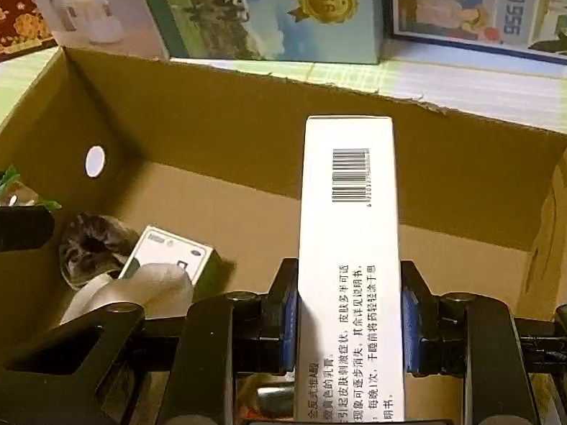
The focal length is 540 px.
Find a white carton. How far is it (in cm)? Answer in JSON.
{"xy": [350, 362], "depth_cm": 11.0}
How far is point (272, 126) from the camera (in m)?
0.324
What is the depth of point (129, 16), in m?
0.461
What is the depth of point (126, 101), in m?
0.359
